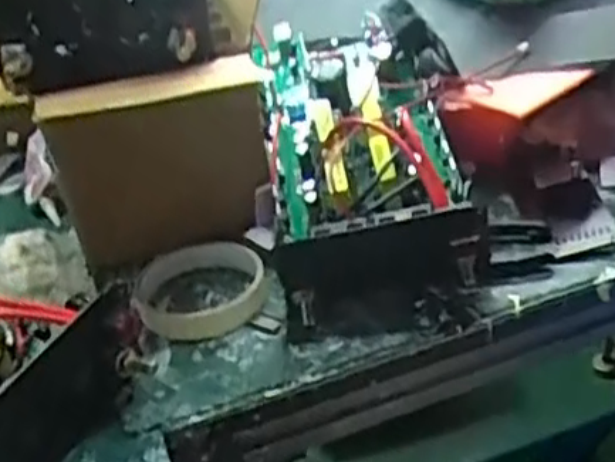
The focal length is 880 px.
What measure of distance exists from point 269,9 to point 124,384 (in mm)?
439

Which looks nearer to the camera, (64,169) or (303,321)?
(303,321)

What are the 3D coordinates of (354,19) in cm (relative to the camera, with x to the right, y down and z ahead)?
(3.8, -17.1, 71.8)

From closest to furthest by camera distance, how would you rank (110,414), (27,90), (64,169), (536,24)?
(110,414)
(27,90)
(64,169)
(536,24)

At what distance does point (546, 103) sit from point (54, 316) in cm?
37.1

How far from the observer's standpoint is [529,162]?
0.66 metres

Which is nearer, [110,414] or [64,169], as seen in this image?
[110,414]

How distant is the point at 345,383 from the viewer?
52.4 centimetres

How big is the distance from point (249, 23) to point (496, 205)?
21.4 cm

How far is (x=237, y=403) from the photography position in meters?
0.51

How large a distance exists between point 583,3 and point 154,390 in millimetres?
416

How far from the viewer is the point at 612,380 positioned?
141.4 centimetres

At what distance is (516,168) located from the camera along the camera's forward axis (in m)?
0.66

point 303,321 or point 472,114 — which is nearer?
point 303,321

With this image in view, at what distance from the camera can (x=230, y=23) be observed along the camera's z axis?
0.63 meters

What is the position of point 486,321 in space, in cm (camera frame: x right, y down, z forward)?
(11.1, 5.6, 54.0)

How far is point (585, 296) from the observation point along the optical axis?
1.809 ft

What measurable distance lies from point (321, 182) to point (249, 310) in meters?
0.10

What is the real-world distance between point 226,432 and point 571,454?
2.080 ft

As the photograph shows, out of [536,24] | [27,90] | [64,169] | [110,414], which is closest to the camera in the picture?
[110,414]

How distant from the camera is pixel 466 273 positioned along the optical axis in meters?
0.54

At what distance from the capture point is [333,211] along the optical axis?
0.58m

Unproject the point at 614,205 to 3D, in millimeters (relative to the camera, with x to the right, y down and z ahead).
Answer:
(217, -18, 614)
